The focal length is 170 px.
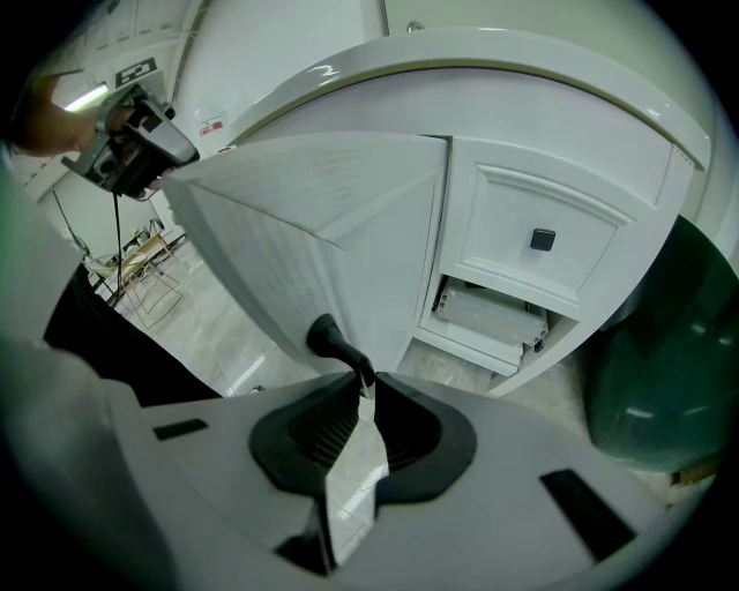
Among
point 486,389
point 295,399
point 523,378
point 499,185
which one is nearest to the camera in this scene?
point 295,399

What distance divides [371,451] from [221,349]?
0.851m

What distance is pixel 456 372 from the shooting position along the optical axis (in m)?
0.577

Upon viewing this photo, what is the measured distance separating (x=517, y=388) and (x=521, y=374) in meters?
0.235

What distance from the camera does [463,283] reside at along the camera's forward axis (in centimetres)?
36.4

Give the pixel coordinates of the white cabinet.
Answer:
[577, 139]

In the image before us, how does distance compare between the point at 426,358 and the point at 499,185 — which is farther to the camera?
the point at 426,358

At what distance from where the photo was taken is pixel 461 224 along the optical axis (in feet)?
0.768

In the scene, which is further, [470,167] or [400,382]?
[470,167]

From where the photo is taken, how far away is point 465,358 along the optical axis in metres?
0.448

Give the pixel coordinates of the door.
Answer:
(336, 219)

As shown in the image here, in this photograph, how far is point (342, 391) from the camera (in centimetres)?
8.6

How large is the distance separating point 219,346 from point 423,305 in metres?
1.006

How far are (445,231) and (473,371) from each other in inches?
22.71

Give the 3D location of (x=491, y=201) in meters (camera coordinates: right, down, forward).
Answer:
(0.162, -0.119, 0.189)

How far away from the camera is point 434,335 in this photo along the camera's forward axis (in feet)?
1.544

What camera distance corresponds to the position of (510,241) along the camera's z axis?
0.205 metres

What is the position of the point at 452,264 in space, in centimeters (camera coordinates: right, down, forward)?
(14.4, -4.5, 28.5)

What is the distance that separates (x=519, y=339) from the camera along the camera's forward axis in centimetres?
33.2
